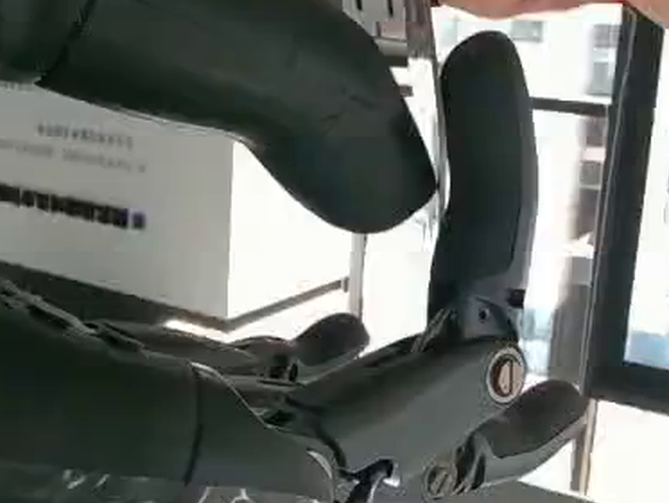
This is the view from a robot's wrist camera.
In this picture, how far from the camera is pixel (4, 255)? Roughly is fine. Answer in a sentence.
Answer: The depth is 3.4 meters.
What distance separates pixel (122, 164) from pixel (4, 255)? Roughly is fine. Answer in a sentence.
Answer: My estimate is 0.7 meters.
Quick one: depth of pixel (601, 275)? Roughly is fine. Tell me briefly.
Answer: Around 3.0 meters.
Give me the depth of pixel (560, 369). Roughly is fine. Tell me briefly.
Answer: About 3.2 meters.
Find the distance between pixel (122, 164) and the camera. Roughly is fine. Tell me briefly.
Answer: 3.1 meters or so.
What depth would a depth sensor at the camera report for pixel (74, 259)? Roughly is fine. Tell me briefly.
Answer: Roughly 3.2 meters.
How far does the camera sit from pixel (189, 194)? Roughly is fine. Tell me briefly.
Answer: Close to 3.0 meters.
